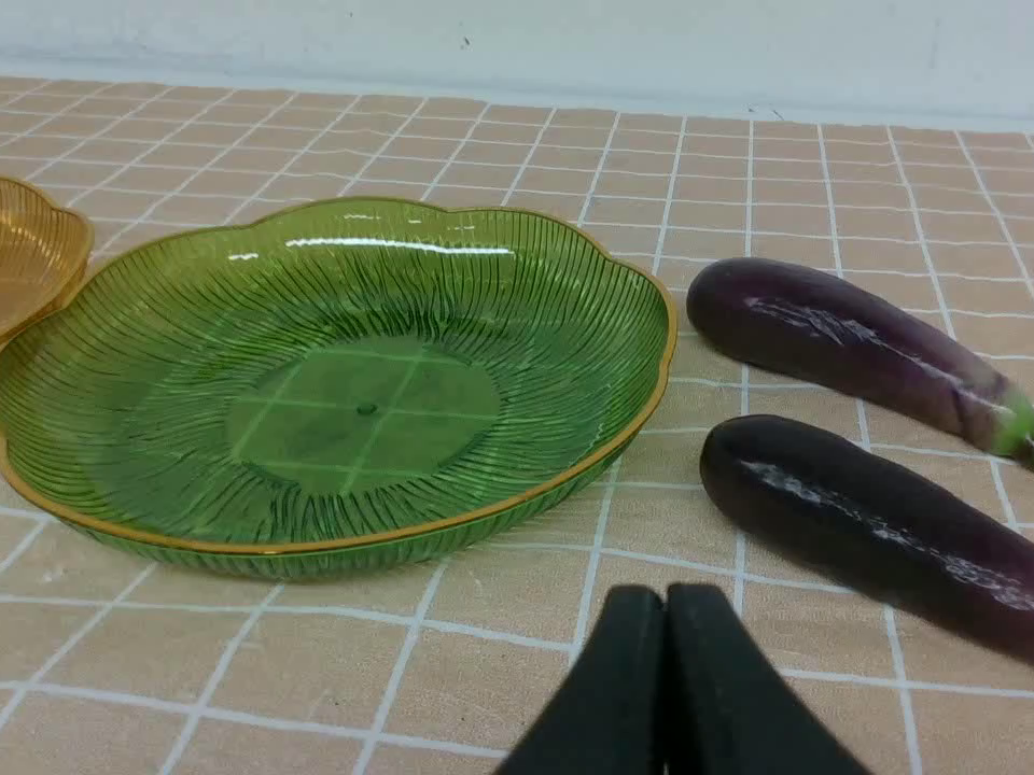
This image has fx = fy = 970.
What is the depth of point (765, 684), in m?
0.090
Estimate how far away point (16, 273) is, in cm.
44.6
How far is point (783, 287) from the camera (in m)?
0.421
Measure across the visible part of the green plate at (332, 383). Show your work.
True size: about 23.9 cm
Opposite edges: (1, 466), (673, 310)
Size in pixels = sqrt((673 - 1)^2 + (466 - 310)^2) = 690 px
